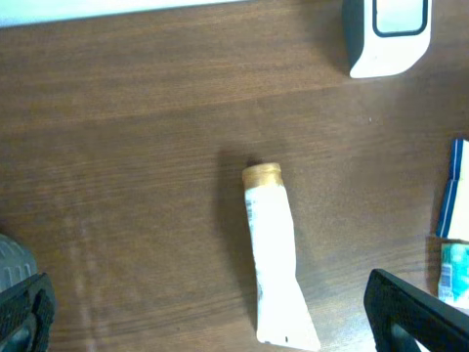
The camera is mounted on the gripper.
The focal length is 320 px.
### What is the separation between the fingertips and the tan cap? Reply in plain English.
It measures 11.6 inches.

